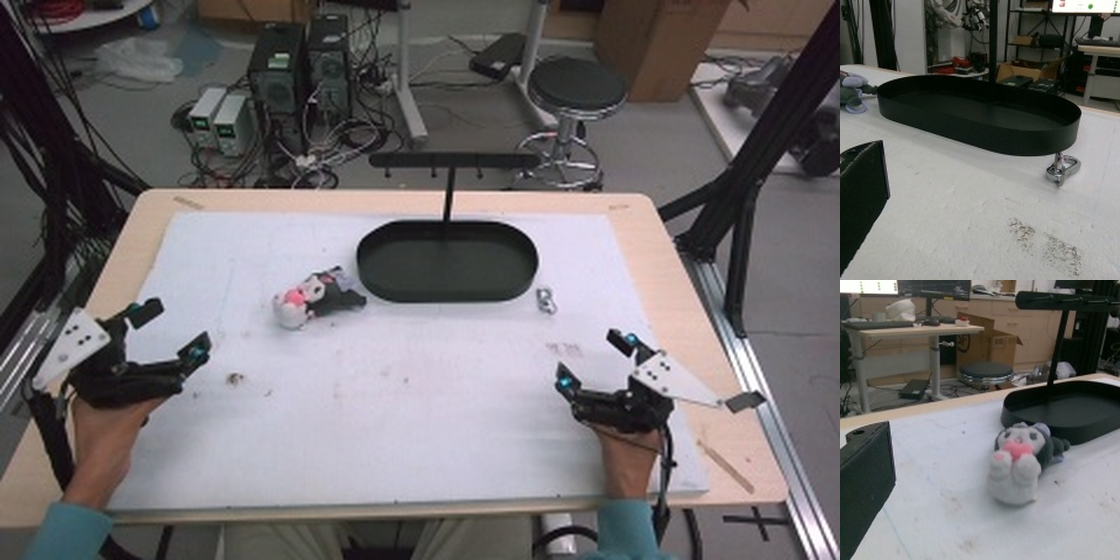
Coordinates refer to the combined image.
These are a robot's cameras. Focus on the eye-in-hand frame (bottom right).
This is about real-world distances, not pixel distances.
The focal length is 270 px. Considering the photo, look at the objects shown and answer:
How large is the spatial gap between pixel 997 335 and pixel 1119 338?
201.8cm

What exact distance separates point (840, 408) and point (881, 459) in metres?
2.04

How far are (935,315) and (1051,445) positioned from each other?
6.761ft

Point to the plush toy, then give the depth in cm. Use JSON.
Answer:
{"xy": [1022, 460], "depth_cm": 23.9}

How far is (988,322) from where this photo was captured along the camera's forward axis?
2.20m

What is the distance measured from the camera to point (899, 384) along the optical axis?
8.149 feet

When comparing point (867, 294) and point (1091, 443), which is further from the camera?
point (867, 294)

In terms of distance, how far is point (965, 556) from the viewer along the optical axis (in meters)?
0.21

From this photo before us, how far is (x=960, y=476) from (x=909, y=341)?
2049 mm

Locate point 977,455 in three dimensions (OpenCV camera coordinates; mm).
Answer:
(-3, 45, 339)

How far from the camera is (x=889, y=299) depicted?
6.226ft

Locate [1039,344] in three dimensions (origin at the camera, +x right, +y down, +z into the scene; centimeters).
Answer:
(68.7, -87.2, 308.6)

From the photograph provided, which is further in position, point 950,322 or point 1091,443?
point 950,322

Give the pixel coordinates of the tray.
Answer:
(1094, 421)

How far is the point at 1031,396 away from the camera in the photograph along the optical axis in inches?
19.76

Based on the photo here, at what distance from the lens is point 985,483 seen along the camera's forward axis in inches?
11.42

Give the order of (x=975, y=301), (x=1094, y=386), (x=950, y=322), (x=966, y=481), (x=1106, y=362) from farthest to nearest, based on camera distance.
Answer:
(x=1106, y=362), (x=975, y=301), (x=950, y=322), (x=1094, y=386), (x=966, y=481)

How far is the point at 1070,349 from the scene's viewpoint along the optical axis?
3.05 m

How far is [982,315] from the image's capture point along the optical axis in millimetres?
2598
